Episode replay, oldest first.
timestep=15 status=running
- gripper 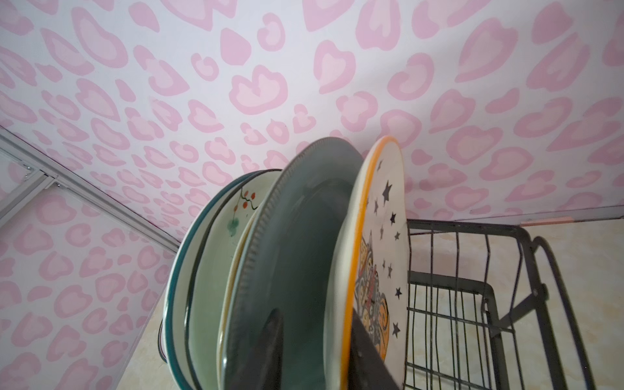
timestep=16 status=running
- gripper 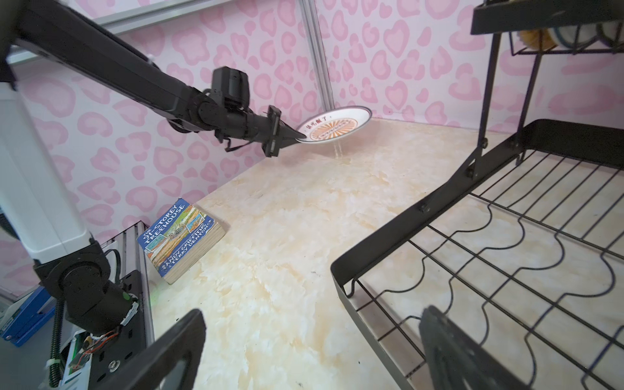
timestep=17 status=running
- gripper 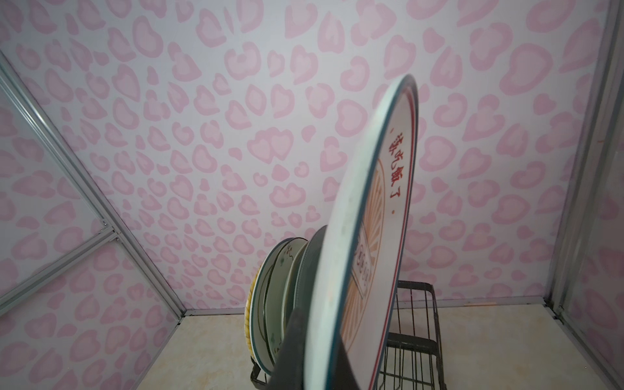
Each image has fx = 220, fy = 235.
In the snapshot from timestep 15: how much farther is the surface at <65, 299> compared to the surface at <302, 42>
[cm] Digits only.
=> 26.9
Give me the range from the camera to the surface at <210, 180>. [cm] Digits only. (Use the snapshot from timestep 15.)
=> 51.9
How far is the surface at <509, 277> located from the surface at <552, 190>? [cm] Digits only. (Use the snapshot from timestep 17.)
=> 23.0
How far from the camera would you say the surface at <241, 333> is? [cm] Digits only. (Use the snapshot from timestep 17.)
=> 70.3
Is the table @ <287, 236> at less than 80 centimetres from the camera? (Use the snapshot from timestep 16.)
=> yep
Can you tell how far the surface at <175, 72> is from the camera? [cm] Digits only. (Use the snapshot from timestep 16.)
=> 56.9
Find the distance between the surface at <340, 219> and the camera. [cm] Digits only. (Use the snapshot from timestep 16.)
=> 40.5
